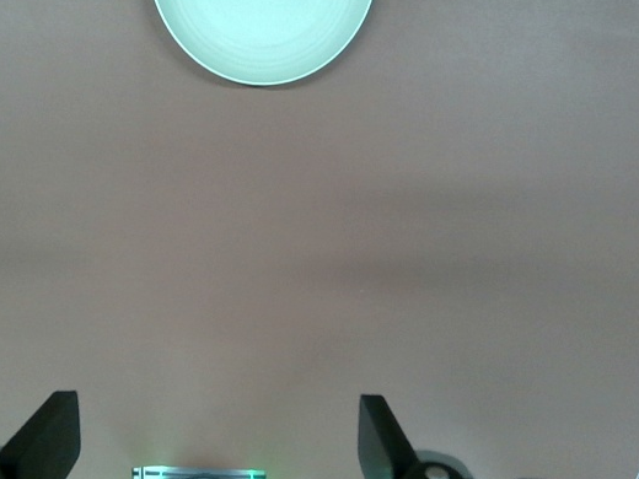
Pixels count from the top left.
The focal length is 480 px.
Prompt: how far ahead of the gripper tips is the pale green matte plate at 264,7 along its axis
Response: 36.0cm

Prompt: To get my fingers lined up with the pale green matte plate at 264,7, which way and how far do I move sideways?
Response: Right: 2.4cm

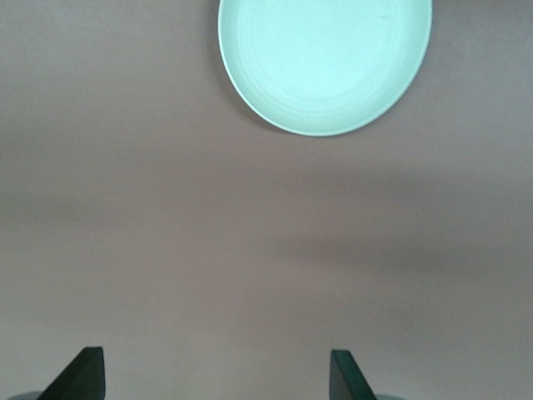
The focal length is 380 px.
Prompt: how far ahead of the gripper tips is the pale green matte plate at 321,53 along its axis
Response: 29.6cm

Prompt: To get my fingers lined up with the pale green matte plate at 321,53, which way and how far do I move sideways?
Response: Right: 9.9cm

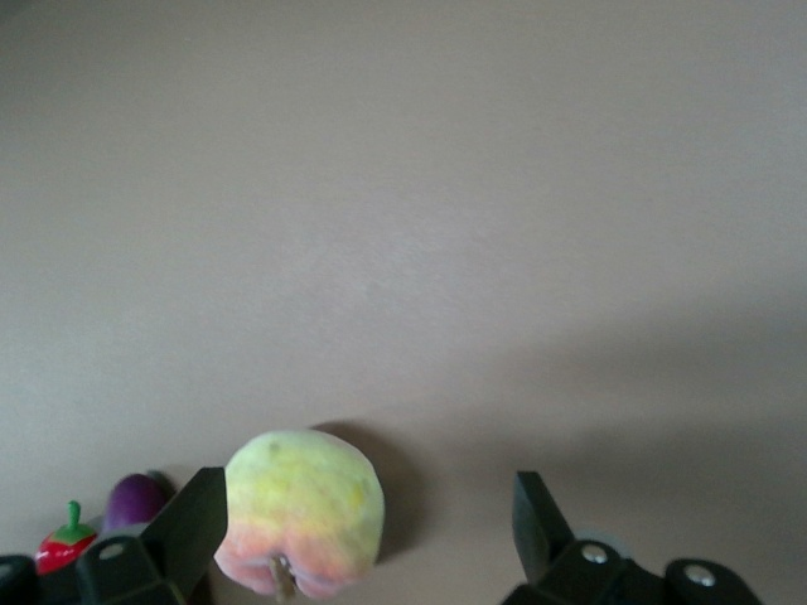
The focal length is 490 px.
Prompt: how far ahead of the gripper tips is the fruit at 304,490 along its axis
Response: 4.5cm

Prompt: To get my fingers lined up with the fruit at 304,490, which way and how far do I move sideways?
Response: Left: 3.3cm

